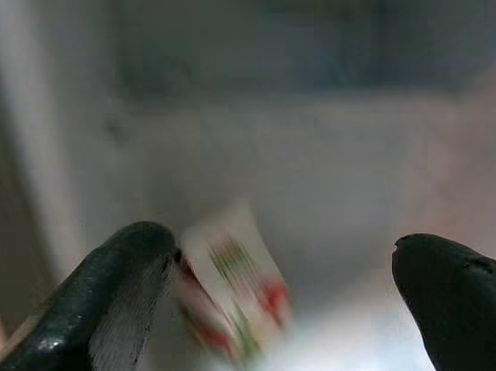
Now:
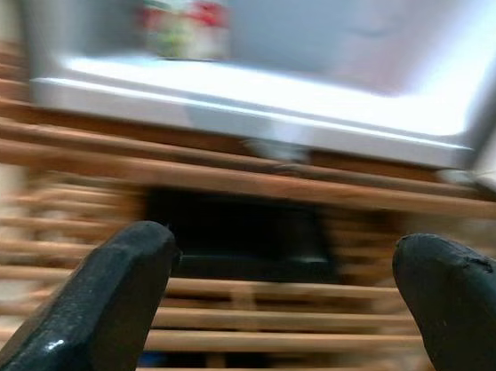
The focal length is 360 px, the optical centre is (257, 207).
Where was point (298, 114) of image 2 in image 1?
out of view
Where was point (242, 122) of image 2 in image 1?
out of view
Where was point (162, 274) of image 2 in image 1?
on the gripper
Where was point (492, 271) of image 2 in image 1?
on the gripper
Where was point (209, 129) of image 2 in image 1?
out of view
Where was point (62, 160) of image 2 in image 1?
out of view
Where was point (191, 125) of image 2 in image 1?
out of view
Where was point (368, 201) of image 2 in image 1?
out of view
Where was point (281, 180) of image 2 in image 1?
out of view
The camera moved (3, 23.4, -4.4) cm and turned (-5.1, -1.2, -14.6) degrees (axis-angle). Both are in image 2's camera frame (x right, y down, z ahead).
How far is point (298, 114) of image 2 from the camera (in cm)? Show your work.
Match in image 1: out of view, so can't triangulate
Depth: about 30.5 cm
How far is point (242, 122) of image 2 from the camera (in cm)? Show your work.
Match in image 1: out of view, so can't triangulate
Depth: about 29.6 cm
